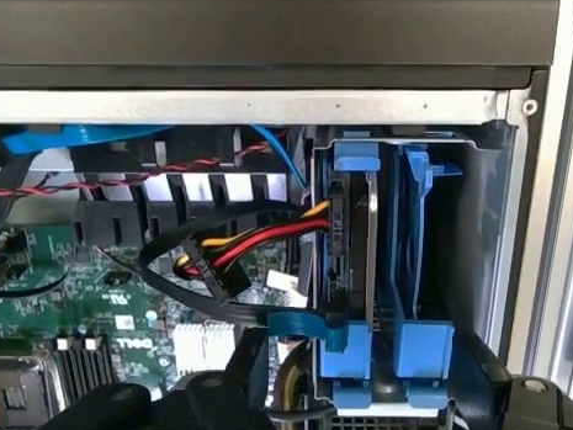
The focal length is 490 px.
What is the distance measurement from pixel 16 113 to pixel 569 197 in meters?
0.341

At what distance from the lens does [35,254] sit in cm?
35.8

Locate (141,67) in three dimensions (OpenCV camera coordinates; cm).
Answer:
(-4.6, -4.7, 15.6)

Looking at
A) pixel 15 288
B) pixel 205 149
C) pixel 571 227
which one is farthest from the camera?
pixel 15 288

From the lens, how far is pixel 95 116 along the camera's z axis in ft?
0.536

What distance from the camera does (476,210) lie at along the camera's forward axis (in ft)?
0.690

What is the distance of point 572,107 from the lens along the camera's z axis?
1.028 ft

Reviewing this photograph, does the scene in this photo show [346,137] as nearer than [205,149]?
Yes

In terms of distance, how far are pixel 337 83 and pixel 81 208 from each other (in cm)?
16.6

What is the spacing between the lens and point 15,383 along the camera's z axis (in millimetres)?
395

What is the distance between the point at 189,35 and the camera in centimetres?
15.1

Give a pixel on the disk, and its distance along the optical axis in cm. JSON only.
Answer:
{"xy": [386, 352], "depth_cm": 21.8}

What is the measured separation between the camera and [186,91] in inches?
6.24

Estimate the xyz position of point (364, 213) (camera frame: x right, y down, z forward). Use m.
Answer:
(0.030, -0.001, 0.187)

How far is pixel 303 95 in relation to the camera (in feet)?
0.508

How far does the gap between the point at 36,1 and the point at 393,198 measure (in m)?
0.156

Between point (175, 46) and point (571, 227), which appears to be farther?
point (571, 227)

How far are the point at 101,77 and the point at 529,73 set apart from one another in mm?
136
